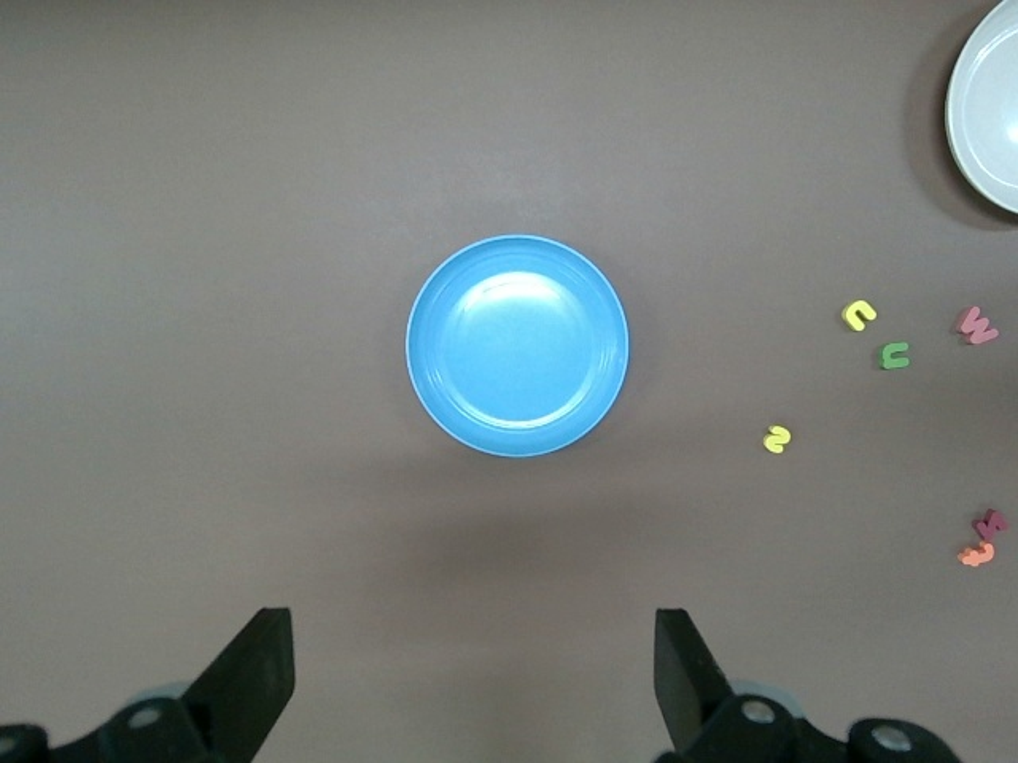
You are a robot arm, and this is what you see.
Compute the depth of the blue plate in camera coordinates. 22.1 in
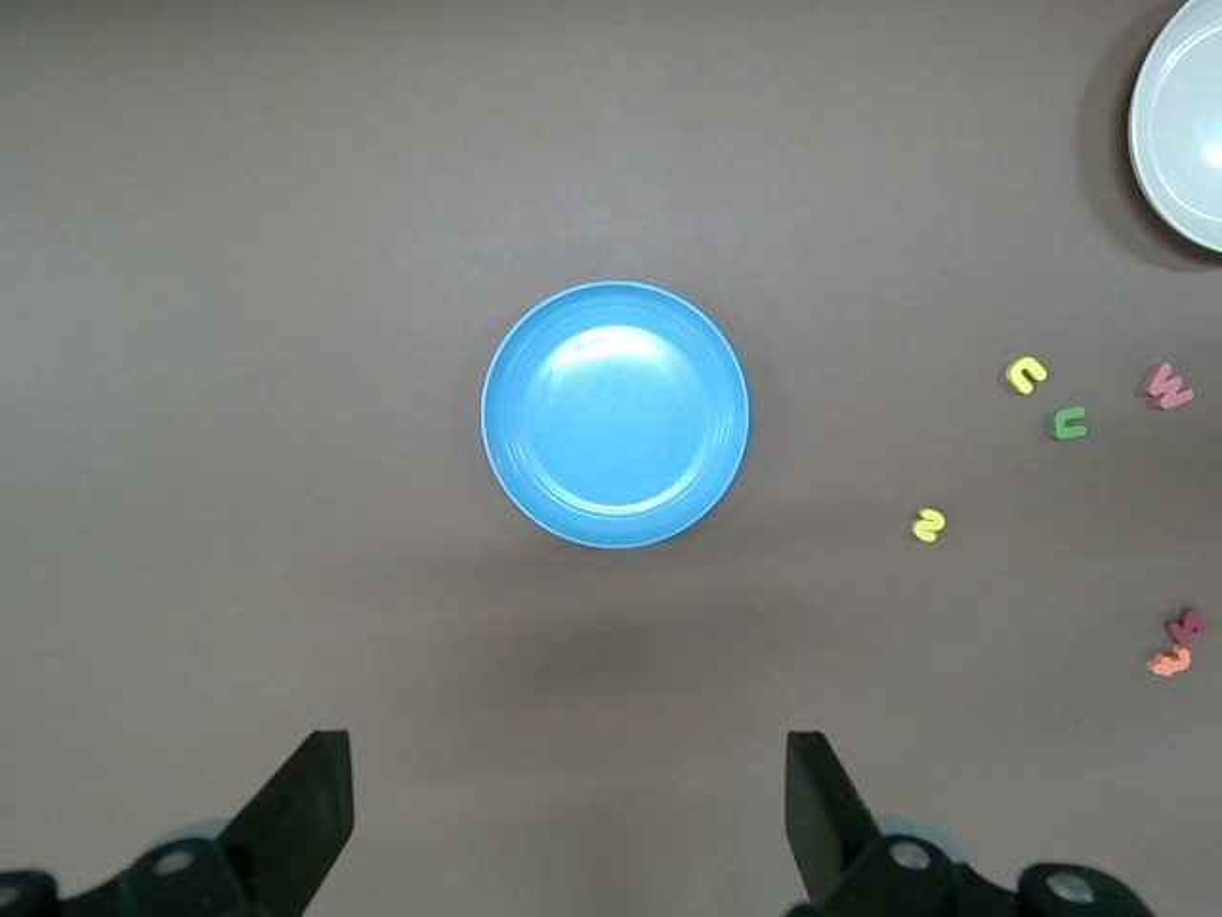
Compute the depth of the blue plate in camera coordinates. 22.0 in
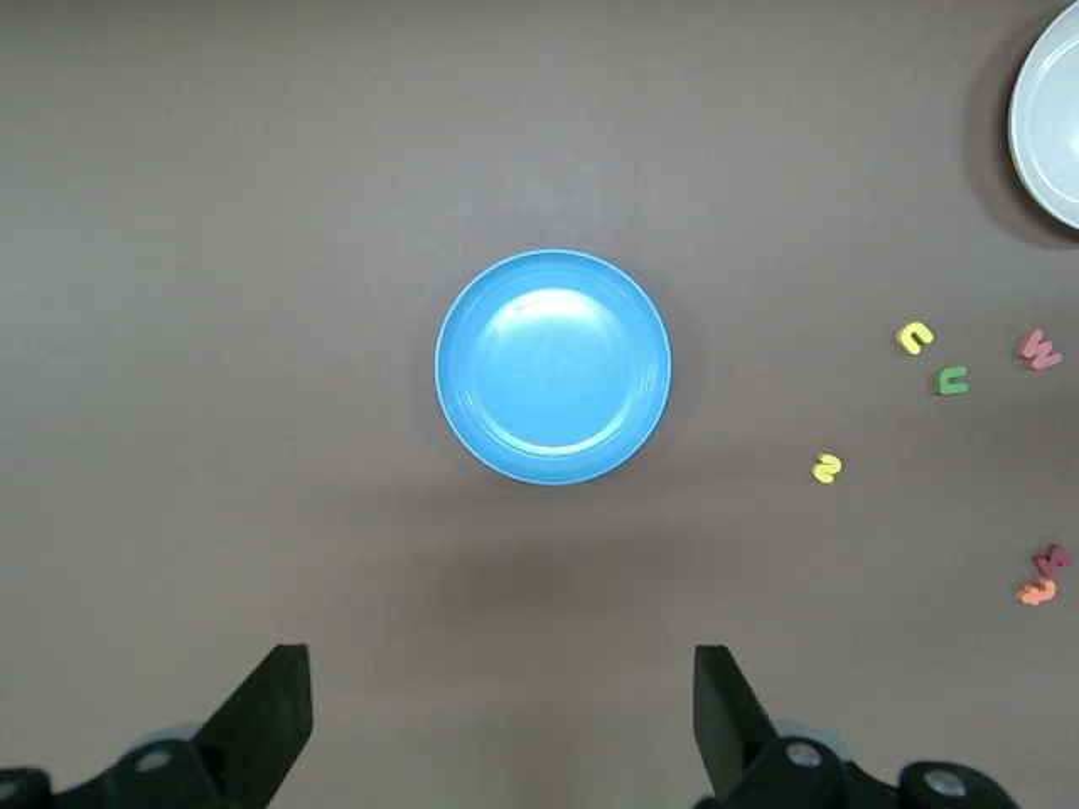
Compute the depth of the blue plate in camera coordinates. 22.1 in
